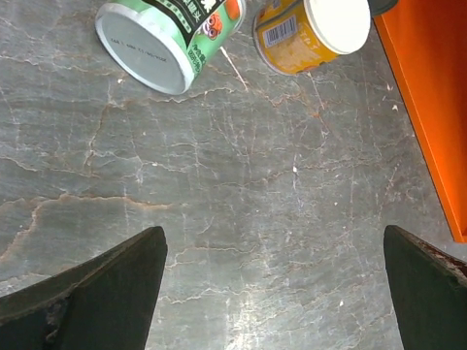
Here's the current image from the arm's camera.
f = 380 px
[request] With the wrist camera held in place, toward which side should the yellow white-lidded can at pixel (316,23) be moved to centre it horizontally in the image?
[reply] Left.
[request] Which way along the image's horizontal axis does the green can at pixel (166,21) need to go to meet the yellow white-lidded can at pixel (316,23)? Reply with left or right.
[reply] Right.
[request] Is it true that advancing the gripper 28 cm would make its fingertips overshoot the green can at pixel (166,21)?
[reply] Yep.
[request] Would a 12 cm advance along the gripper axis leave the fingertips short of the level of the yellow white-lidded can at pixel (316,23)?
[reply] Yep.
